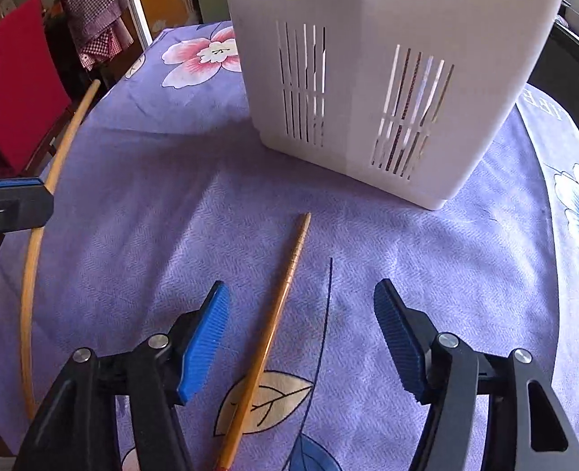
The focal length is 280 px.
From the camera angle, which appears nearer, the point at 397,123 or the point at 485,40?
the point at 485,40

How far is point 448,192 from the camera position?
13.2cm

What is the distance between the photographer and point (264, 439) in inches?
4.14

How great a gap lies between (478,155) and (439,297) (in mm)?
76

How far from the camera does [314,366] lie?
0.121 meters

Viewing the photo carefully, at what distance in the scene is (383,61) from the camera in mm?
89

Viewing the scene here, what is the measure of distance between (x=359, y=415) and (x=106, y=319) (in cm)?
14.7

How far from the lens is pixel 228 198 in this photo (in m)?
0.167

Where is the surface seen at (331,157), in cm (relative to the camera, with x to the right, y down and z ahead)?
(2.5, -4.6, 15.9)

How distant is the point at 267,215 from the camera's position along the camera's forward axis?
15.9 centimetres

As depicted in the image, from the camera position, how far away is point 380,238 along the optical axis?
0.487ft

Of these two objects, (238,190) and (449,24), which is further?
(238,190)

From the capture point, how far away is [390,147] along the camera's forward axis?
12.7 cm

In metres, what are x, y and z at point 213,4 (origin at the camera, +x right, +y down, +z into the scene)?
(-0.435, -1.258, 1.087)

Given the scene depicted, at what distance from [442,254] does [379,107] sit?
88 mm

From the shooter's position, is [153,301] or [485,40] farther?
[153,301]

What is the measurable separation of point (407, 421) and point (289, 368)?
6.5 cm

